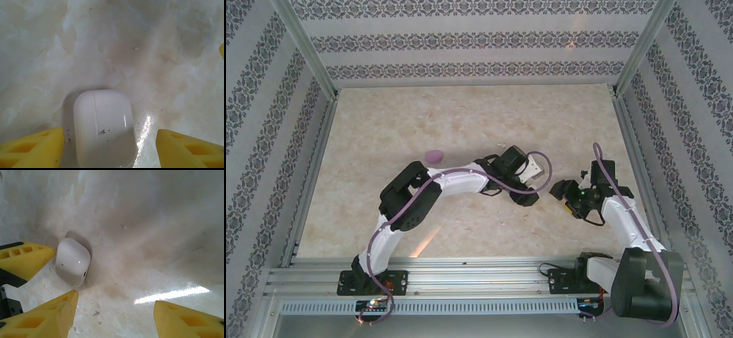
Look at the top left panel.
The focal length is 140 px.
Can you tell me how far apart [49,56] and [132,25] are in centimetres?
8.7

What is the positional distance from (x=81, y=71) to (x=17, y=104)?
0.178 feet

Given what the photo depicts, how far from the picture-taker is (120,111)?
0.326 feet

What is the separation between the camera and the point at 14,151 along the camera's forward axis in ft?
0.21

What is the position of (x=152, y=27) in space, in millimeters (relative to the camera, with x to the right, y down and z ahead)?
(46, -62, 147)

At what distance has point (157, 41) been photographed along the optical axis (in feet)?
0.47

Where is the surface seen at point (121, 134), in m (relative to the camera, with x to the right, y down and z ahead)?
(0.008, 0.034, 0.096)

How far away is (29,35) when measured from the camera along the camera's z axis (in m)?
0.11

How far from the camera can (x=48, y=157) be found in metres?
0.07

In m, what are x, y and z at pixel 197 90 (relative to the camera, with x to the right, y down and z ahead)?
(0.093, 0.006, 0.144)

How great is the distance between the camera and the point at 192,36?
0.519 ft

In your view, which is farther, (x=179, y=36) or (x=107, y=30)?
(x=179, y=36)

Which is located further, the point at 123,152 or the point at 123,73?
the point at 123,73

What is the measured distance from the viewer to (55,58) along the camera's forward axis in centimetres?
11.6

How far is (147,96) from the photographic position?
12.9 cm

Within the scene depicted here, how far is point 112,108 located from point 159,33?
0.10 metres

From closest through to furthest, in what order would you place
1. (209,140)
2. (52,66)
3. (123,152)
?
(123,152), (52,66), (209,140)

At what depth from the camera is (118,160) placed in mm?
92

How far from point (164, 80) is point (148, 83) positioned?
0.02 m

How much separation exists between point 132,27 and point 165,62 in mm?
50

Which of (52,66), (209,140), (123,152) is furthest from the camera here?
(209,140)

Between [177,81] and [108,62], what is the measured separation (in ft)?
0.24

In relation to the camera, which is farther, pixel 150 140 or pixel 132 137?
pixel 150 140
